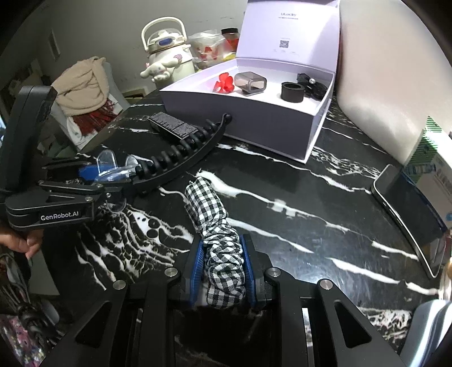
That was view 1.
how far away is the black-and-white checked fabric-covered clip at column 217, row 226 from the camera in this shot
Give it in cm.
10.9
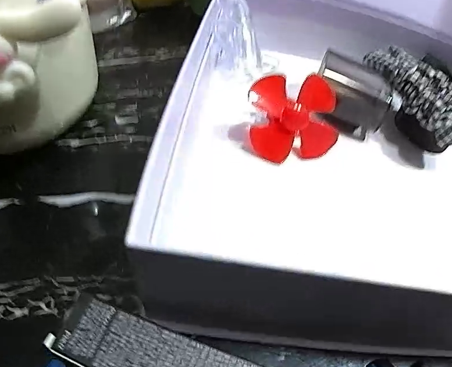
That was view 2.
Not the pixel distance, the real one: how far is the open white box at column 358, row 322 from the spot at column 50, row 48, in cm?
17.4
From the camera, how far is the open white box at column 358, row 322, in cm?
11.0
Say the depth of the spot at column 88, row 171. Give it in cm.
18.2
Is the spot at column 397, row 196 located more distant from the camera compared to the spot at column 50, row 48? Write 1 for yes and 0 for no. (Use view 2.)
1
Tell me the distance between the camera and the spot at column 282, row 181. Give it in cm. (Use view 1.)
16.1
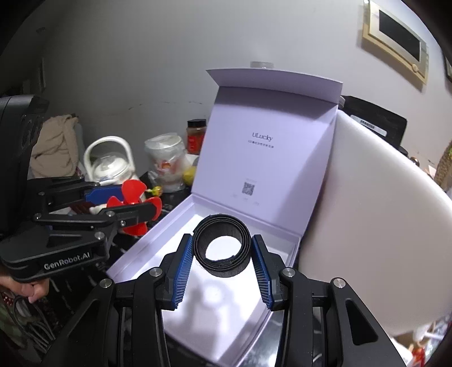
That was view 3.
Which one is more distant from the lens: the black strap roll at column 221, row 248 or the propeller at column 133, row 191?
black strap roll
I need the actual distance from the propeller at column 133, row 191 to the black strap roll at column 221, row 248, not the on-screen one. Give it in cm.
20.8
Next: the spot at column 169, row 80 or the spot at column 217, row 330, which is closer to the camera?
spot at column 217, row 330
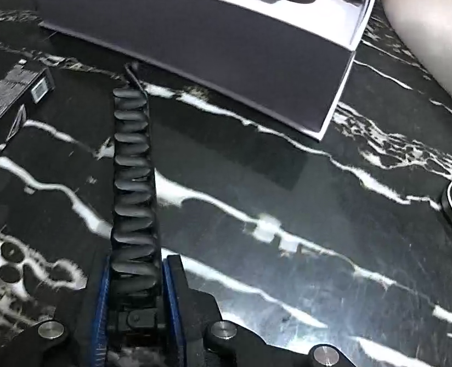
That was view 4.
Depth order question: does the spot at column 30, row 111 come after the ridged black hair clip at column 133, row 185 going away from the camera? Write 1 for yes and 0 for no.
1
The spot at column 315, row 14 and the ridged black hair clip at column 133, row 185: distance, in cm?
22.4
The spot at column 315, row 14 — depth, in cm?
24.9
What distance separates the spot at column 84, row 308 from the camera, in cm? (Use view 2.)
11.4
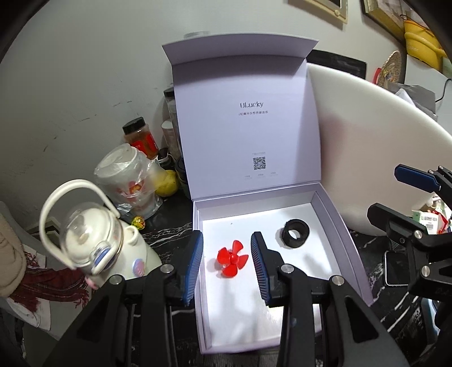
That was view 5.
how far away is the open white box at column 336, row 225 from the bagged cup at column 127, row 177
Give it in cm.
35.2
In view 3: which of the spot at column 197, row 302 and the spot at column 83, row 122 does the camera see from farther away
spot at column 83, row 122
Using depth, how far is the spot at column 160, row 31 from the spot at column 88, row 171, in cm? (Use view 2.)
17.5
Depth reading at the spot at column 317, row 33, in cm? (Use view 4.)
13.5
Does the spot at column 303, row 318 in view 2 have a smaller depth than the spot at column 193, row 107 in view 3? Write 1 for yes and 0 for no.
1
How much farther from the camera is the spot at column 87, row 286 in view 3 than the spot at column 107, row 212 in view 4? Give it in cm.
7.5
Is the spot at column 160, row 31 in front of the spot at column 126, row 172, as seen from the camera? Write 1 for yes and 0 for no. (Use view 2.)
0
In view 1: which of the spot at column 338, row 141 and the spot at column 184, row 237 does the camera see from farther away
spot at column 338, row 141
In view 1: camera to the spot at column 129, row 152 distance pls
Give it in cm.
23.4
